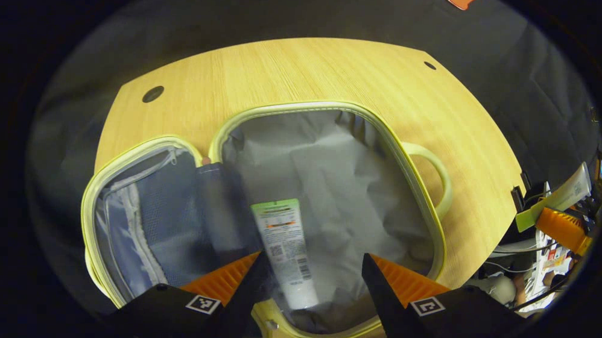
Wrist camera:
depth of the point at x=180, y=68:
14.0 inches.
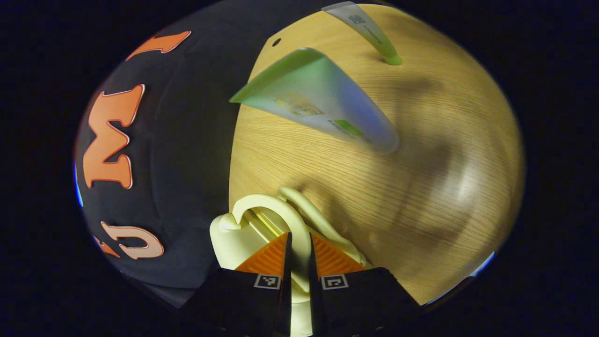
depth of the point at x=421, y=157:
5.2 inches.
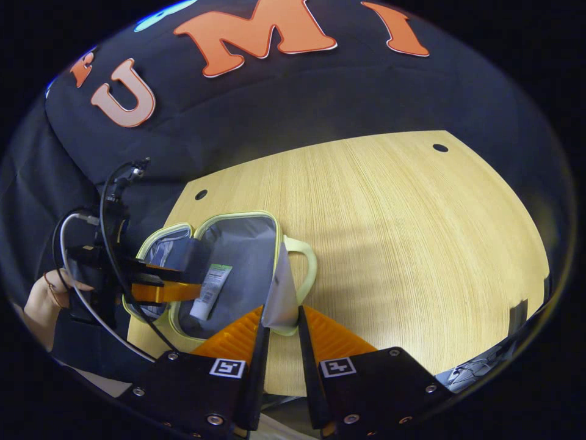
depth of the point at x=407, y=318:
9.4 inches.
